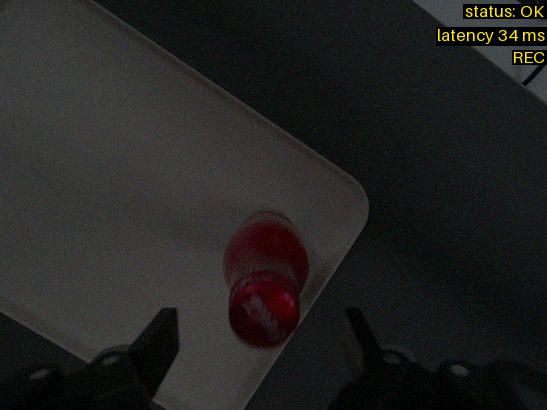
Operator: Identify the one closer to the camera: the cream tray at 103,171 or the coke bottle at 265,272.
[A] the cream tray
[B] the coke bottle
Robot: B
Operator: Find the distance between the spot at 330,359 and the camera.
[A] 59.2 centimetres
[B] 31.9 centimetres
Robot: B
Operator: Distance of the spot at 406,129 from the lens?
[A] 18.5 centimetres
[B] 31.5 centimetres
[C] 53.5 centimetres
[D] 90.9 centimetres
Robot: B
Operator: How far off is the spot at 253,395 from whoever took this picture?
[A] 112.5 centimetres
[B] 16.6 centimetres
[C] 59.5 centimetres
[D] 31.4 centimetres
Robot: D
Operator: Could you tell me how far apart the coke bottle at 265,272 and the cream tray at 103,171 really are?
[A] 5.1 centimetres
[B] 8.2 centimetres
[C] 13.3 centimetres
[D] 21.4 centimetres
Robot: D
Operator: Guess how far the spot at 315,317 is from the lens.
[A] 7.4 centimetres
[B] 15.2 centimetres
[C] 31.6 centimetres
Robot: C
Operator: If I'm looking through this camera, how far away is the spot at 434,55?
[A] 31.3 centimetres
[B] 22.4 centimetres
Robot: A
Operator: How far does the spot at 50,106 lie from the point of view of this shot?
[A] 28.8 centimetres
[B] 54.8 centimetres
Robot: A
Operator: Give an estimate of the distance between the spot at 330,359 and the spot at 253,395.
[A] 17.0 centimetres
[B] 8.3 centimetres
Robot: B
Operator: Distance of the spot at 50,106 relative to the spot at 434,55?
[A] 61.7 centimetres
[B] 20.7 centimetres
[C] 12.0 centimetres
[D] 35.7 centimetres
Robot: D
